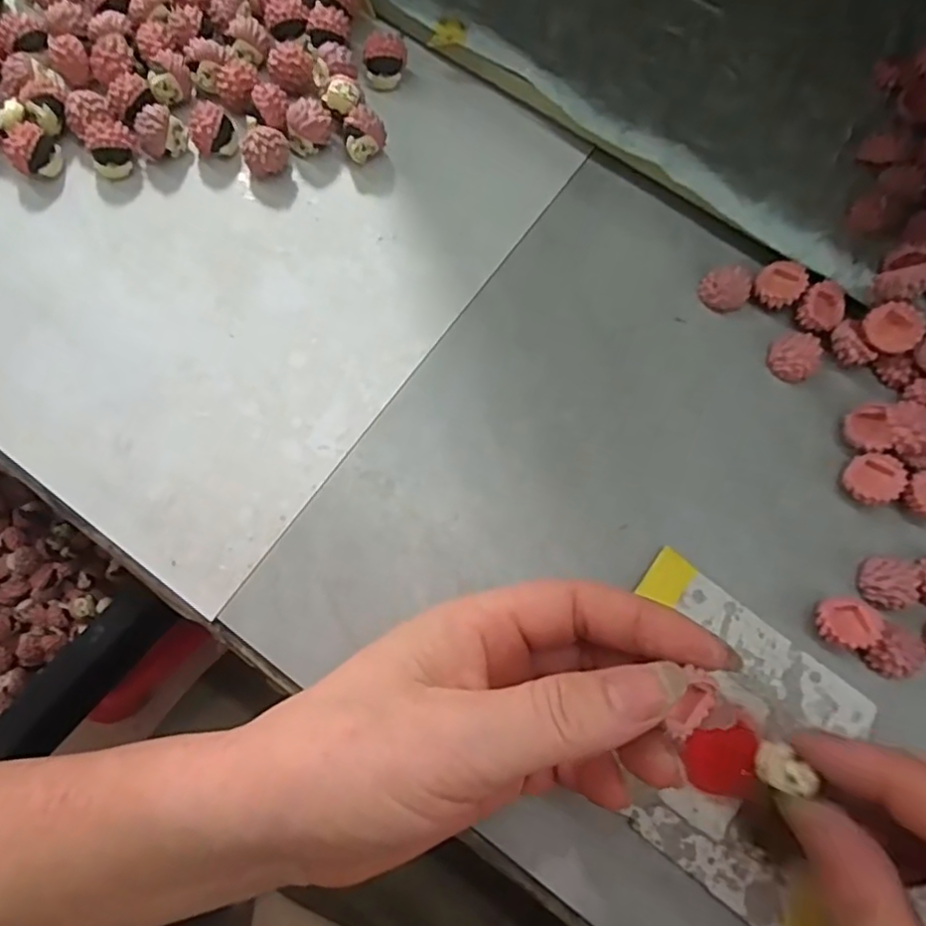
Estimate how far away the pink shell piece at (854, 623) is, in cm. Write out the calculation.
Opposite edges: (814, 623), (885, 623)
Actual size: about 2.6 cm
Size in the image = 885 - 814 = 71 px
Focal length: about 630 px
Distance from the camera = focal length * actual size / size in the image = 630 * 2.6 / 71 = 23.1 cm
